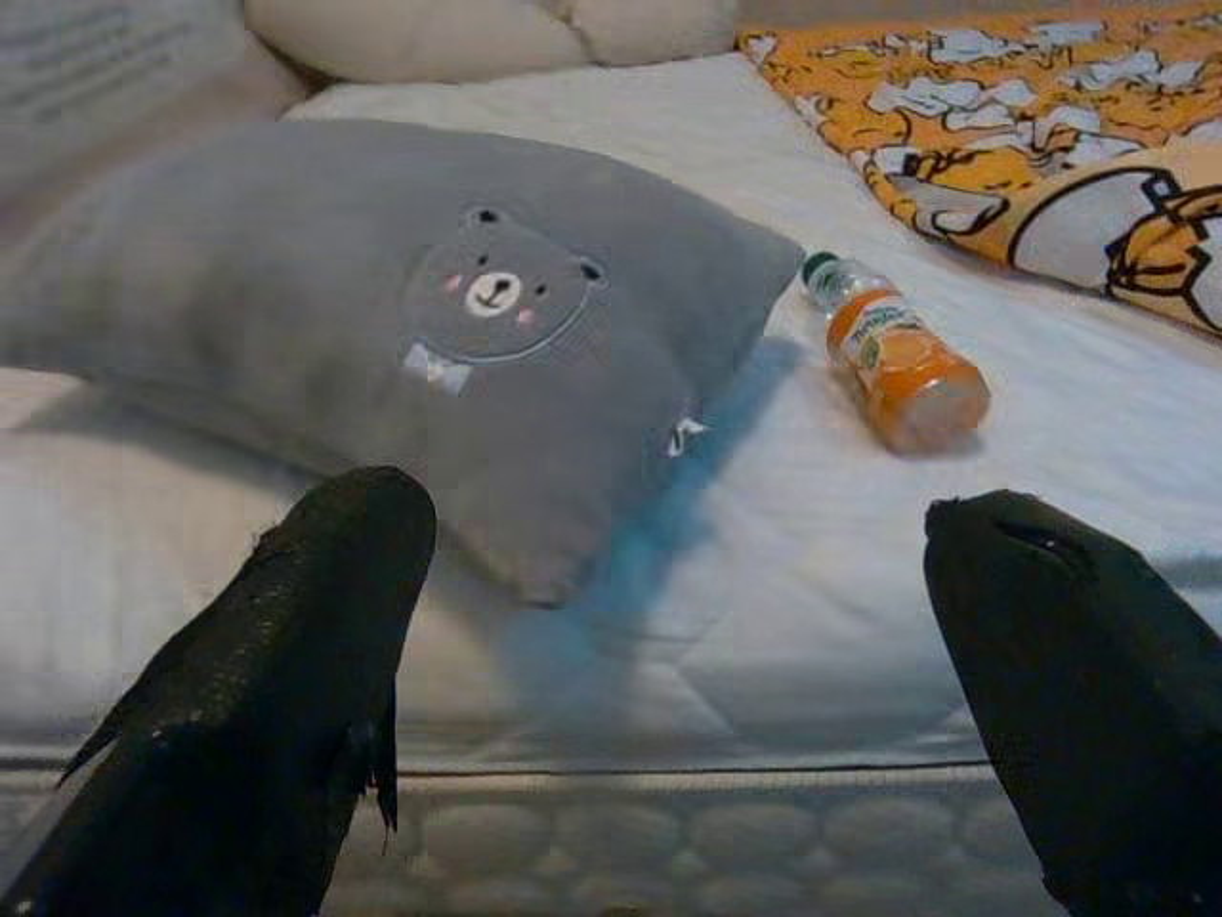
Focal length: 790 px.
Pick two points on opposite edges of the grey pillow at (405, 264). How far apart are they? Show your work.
Physical span ≈ 18.7 cm
Edge pixels: (313, 468), (465, 135)
Span in pixels = √((465 − 313)² + (468 − 135)²) = 366 px
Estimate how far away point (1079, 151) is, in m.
0.65
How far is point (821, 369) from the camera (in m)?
0.49
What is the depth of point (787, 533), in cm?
39.1
